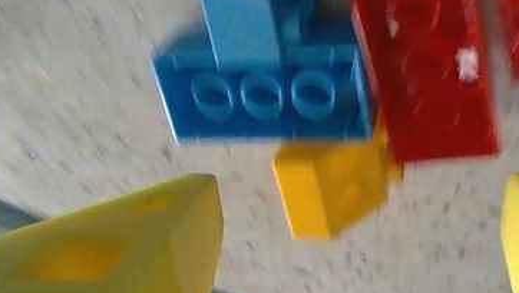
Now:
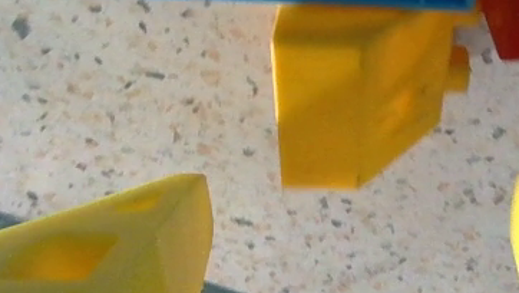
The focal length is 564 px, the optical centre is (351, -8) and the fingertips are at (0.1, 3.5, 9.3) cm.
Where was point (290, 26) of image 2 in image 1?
[282, 151]
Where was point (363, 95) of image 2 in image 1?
[320, 186]
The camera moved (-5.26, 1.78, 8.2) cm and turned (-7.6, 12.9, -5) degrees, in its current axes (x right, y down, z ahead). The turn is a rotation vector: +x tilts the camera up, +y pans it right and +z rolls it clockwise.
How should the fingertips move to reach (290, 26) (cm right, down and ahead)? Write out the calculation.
Same point in image 1: (282, 151)
Lens distortion: small
Corrected for the turn = (282, 151) rotated by (7.6, -12.9, 5) degrees = (140, 67)
Parallax in x = 140 - 290 = -150 px
Pixels from centre = 140 - 351 = -211 px
Depth = (focal length · move right - pixels from centre · move ahead) / parallax = (564 · (-5.26) - (-211) · 8.2) / (-150) = (-2966.64 - (-1730.2)) / (-150) = -1236.44 / (-150) = 8.2 cm
Right of the camera = (x - centre x) · depth / focal length = (290 - 351) · 8.2 / 564 = -0.9 cm
Down from the camera = (y - centre y) · depth / focal length = (26 - (-8)) · 8.2 / 564 = 0.5 cm
From the fingertips = (right, down, depth) - fingertips = (-0.9, 0.5, 8.2) - (0.1, 3.5, 9.3) = (-1.0, -3.0, -1.1) cm
Between the fingers? no
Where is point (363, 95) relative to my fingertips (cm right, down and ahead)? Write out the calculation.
Same point in image 1: (320, 186)
Lens distortion: small
Corrected for the turn = (320, 186) rotated by (7.6, -12.9, 5) degrees = (178, 103)
Parallax in x = 178 - 363 = -185 px
Pixels from centre = 178 - 351 = -173 px
Depth = (focal length · move right - pixels from centre · move ahead) / parallax = (564 · (-5.26) - (-173) · 8.2) / (-185) = (-2966.64 - (-1418.6)) / (-185) = -1548.04 / (-185) = 8.4 cm
Right of the camera = (x - centre x) · depth / focal length = (363 - 351) · 8.4 / 564 = 0.2 cm
Down from the camera = (y - centre y) · depth / focal length = (95 - (-8)) · 8.4 / 564 = 1.5 cm
From the fingertips = (right, down, depth) - fingertips = (0.2, 1.5, 8.4) - (0.1, 3.5, 9.3) = (0.1, -2.0, -0.9) cm
Between the fingers? no
